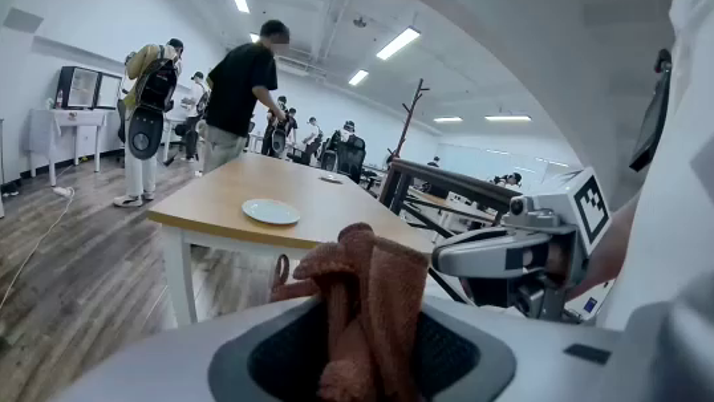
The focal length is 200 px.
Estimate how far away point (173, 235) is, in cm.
31.9
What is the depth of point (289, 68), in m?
4.553
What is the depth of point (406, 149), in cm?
534.9
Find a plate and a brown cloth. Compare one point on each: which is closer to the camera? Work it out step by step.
Plate: at (276, 212), depth ≈ 48.1 cm
Brown cloth: at (368, 279), depth ≈ 8.3 cm
Comparison: 8.3 < 48.1
Closer: brown cloth
